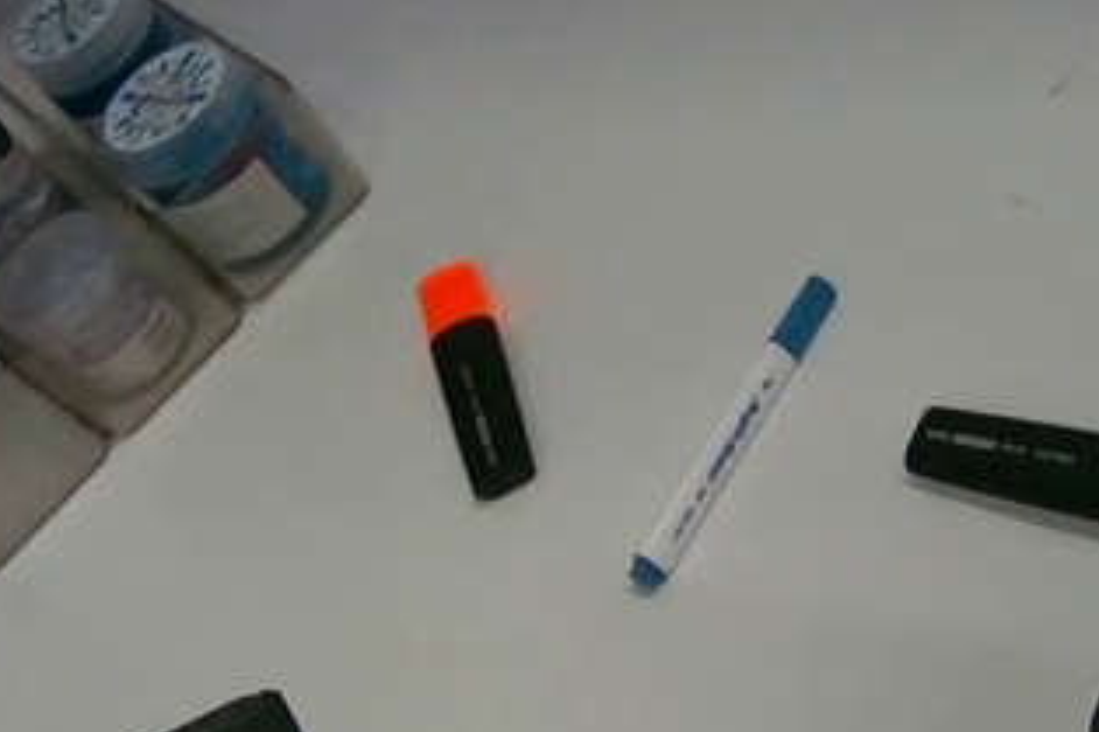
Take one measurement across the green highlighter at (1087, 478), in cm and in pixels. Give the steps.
Actual size ≈ 2.5 cm
Opposite edges: (1079, 517), (1098, 431)
Size in pixels = √((1098 − 1079)² + (517 − 431)²) = 88 px
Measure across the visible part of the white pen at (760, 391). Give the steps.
Actual size ≈ 12.4 cm
Opposite edges: (639, 588), (829, 281)
Size in pixels = √((829 − 639)² + (588 − 281)²) = 361 px
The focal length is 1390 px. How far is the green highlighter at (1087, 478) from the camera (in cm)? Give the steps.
Distance = focal length × actual size / size in pixels = 1390 × 2.5 / 88 = 39.5 cm
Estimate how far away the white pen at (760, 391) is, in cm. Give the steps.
Distance = focal length × actual size / size in pixels = 1390 × 12.4 / 361 = 47.7 cm
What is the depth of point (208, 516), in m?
0.534
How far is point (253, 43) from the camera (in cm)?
68.9
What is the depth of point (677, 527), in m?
0.443
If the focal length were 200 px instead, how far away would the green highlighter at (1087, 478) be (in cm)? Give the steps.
Distance = focal length × actual size / size in pixels = 200 × 2.5 / 88 = 5.7 cm
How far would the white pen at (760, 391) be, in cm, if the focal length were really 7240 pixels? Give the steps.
Distance = focal length × actual size / size in pixels = 7240 × 12.4 / 361 = 248.7 cm
